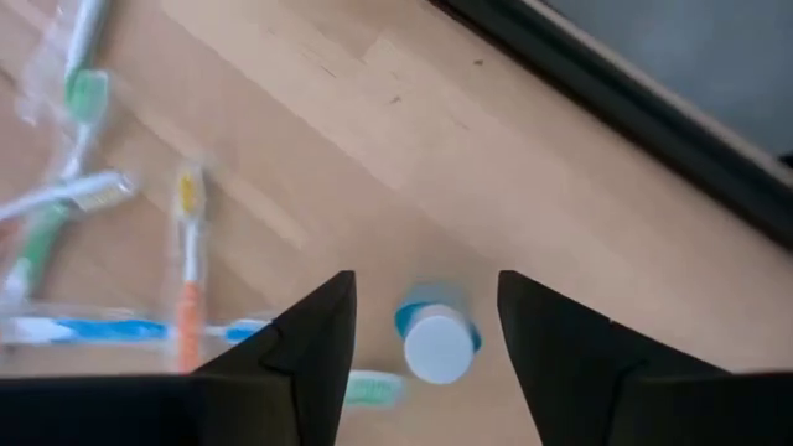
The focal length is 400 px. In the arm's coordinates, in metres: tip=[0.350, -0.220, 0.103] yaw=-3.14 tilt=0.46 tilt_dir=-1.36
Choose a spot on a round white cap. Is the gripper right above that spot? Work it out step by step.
Round white cap: at (439, 342)
Going straight down, the gripper lands at: (435, 272)
Offset right in the picture ≈ 0.002 m
Offset up in the picture ≈ -0.019 m
Picture right, in the arm's axes = (cos(yaw), sin(yaw)) = (cos(-3.14), sin(-3.14)) = (-1.000, -0.002)
Picture up, in the arm's axes = (-sin(yaw), cos(yaw)) = (0.002, -1.000)
Move = offset right · picture right + offset up · picture up = 0.002 · (-1.000, -0.002) + (-0.019) · (0.002, -1.000) = (-0.002, 0.019) m
Target = tip + move = (0.350, -0.220) + (-0.002, 0.019) = (0.348, -0.201) m
Distance to move = √((-0.002)² + 0.019²) = 0.019 m
Lined up (within 0.02 m)? 0.019 < 0.02, so yes
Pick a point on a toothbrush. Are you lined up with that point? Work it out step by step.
Toothbrush: at (191, 193)
Going straight down, the gripper lands at: (435, 272)
Offset right in the picture ≈ -0.140 m
Offset up in the picture ≈ 0.045 m
Picture right, in the arm's axes = (cos(yaw), sin(yaw)) = (cos(-3.14), sin(-3.14)) = (-1.000, -0.002)
Picture up, in the arm's axes = (-sin(yaw), cos(yaw)) = (0.002, -1.000)
Move = offset right · picture right + offset up · picture up = -0.140 · (-1.000, -0.002) + 0.045 · (0.002, -1.000) = (0.140, -0.045) m
Target = tip + move = (0.350, -0.220) + (0.140, -0.045) = (0.490, -0.265) m
Distance to move = √(0.140² + (-0.045)²) = 0.147 m
Lined up (within 0.02 m)? 0.147 ≥ 0.02, so no
